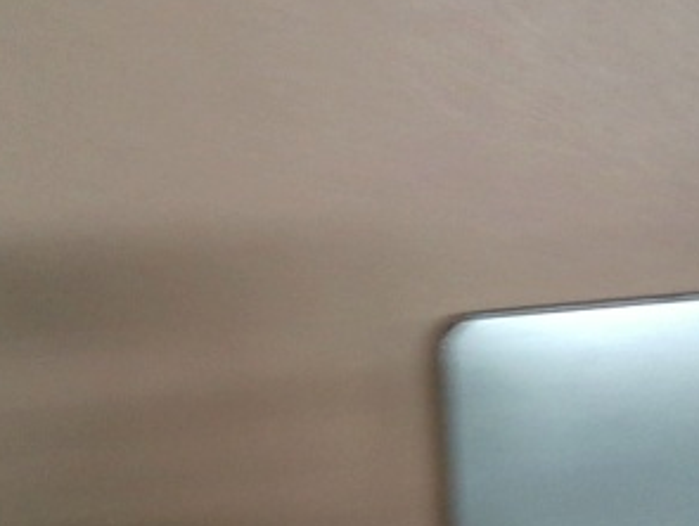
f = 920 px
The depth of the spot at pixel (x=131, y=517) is 26.9 centimeters.
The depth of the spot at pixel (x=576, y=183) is 26.7 centimeters.
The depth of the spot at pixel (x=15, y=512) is 26.6 centimeters.
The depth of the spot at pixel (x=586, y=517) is 27.3 centimeters.
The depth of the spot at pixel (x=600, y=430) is 27.0 centimeters.
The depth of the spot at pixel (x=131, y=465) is 26.7 centimeters.
